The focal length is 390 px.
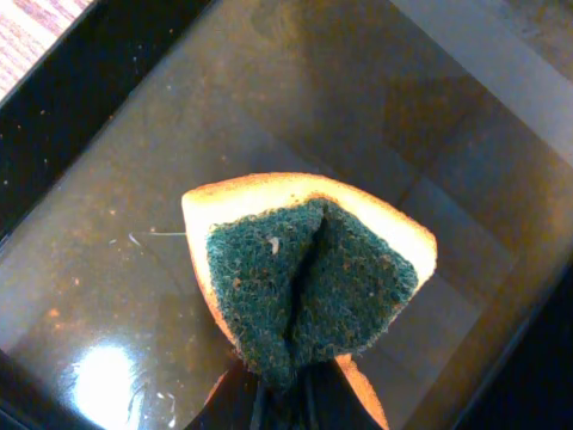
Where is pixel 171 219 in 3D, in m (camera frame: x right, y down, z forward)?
(-0.041, 0.001, 0.137)

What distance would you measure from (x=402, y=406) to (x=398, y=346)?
0.023m

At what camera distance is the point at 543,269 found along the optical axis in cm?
15.5

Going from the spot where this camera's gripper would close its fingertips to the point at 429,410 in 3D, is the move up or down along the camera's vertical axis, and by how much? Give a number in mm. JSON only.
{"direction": "down", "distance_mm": 40}

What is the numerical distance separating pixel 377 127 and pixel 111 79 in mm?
95

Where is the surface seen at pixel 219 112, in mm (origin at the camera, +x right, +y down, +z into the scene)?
(-25, -37, 141)

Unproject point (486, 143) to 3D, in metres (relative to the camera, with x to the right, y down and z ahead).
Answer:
(0.079, -0.028, 0.154)

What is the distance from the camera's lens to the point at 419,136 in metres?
0.150

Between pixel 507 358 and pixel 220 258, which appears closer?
pixel 220 258

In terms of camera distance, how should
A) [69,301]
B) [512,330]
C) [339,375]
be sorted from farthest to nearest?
[512,330] → [69,301] → [339,375]

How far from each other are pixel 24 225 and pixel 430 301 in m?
0.148

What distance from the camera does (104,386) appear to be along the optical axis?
0.435ft

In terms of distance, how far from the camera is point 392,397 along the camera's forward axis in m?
0.145

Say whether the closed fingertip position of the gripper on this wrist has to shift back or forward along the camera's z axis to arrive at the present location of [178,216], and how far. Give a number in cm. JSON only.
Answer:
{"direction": "forward", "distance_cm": 4.2}

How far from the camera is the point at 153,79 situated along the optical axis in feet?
0.450

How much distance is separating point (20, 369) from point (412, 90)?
0.173 m

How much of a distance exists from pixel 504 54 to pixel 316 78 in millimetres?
78

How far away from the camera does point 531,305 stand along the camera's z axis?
0.153 m

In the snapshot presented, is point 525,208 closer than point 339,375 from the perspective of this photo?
No

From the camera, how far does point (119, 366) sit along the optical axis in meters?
0.133

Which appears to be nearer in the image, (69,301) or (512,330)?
(69,301)

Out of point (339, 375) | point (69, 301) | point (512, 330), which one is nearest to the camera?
point (339, 375)

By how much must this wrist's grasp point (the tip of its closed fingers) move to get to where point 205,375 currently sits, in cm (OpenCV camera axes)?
(-2.7, 2.3, 4.2)

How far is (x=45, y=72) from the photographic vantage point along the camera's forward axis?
99 mm

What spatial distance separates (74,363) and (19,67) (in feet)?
0.345

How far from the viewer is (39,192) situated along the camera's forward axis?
0.423ft

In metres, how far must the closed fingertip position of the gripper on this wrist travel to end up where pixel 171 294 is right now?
0.057
